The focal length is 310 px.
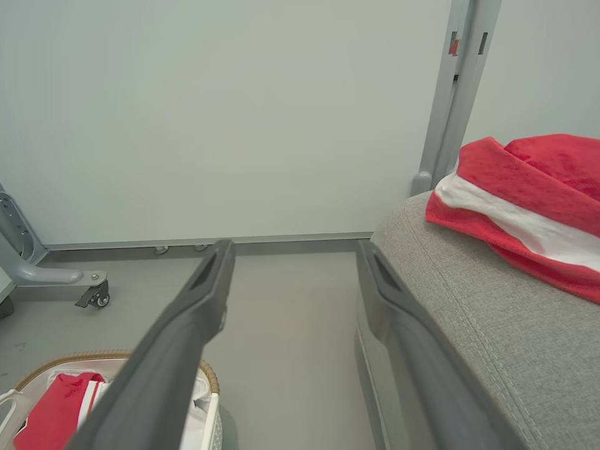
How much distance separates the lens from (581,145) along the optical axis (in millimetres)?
246

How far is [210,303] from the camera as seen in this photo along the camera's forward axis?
83mm

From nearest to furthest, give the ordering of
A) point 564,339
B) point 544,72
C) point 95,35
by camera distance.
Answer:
point 564,339
point 95,35
point 544,72

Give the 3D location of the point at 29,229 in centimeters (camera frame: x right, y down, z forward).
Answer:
(-68.9, 1.2, 72.6)

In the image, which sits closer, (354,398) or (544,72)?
(354,398)

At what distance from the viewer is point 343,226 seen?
0.768 meters

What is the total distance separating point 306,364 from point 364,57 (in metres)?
0.577

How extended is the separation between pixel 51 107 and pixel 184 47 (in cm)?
30.4

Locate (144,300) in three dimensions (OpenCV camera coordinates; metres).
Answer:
(-0.371, 0.182, 0.708)

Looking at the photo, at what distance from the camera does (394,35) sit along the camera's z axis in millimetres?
538

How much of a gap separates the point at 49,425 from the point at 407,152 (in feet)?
2.464

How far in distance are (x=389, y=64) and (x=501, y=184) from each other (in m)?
0.399

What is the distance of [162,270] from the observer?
0.795 m

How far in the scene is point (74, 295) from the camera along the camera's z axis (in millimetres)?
726

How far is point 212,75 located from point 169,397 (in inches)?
23.75

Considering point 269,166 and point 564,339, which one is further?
point 269,166

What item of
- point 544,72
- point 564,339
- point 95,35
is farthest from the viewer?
point 544,72

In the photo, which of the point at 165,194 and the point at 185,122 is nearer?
the point at 185,122

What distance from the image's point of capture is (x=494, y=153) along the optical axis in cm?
26.9

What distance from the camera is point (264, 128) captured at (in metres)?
0.620

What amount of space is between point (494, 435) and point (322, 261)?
75.4 cm

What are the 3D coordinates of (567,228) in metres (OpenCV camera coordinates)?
(0.209, 0.003, 0.242)

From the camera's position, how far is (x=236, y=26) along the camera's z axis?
51.5 centimetres
